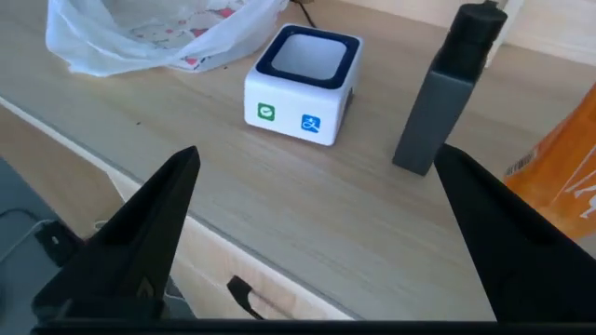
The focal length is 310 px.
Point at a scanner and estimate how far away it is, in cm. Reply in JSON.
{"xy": [303, 86], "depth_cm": 27.0}
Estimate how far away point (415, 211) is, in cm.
25.7
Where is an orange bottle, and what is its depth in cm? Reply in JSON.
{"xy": [563, 177], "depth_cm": 19.6}
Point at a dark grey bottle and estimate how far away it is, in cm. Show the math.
Location: (447, 93)
Edges: (428, 69), (472, 91)
Span in pixels = sqrt((472 - 428)^2 + (91 - 69)^2) = 49 px
True span ≈ 3.3 cm
Distance from the camera = focal length * true span / span in pixels = 310 * 3.3 / 49 = 20.9 cm
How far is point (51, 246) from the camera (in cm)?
129.5
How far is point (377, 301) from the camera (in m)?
0.212
